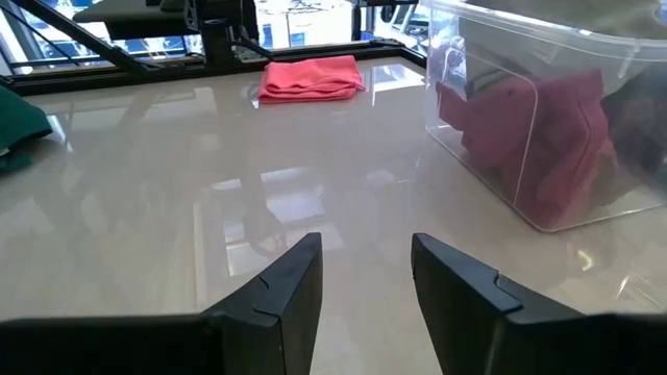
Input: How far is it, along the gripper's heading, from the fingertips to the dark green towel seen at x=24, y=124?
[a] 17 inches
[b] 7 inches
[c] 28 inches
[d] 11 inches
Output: d
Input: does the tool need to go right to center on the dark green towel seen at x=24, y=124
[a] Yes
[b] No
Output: b
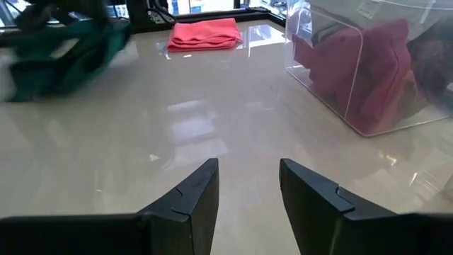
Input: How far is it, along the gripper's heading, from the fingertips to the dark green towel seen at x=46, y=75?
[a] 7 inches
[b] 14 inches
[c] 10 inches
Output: c
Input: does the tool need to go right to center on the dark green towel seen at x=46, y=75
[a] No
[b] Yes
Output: a
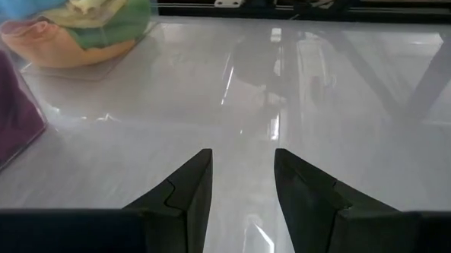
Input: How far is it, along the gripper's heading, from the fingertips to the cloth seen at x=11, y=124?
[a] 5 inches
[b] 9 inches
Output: a
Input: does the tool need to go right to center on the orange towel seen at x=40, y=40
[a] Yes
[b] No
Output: b
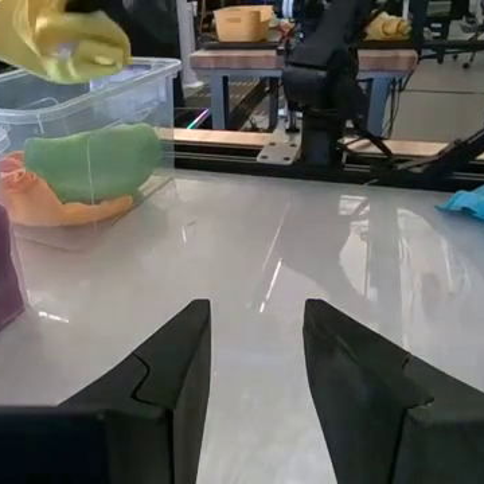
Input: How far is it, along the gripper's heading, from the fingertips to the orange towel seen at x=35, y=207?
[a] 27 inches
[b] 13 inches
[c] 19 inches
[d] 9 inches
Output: b
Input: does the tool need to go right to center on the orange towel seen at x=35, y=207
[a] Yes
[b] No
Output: b
